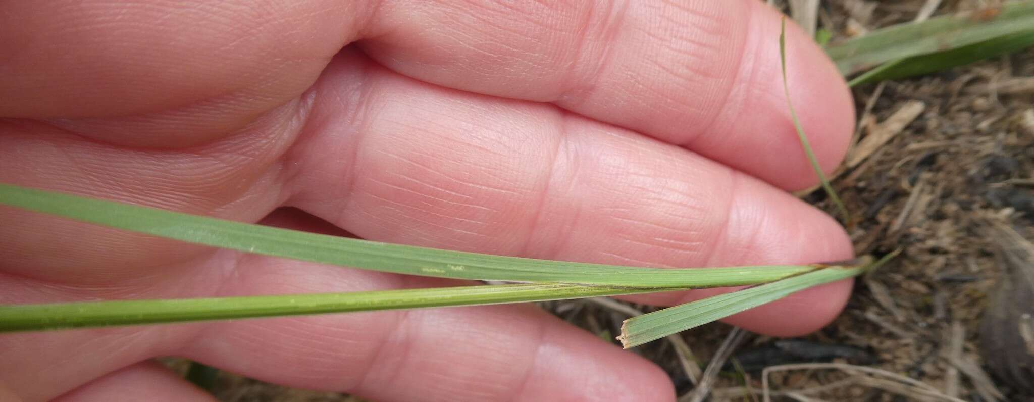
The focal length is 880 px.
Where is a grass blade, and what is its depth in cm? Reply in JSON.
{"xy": [729, 303], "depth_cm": 11.4}
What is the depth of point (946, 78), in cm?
14.6
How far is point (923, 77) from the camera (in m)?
0.15
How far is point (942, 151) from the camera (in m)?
0.14
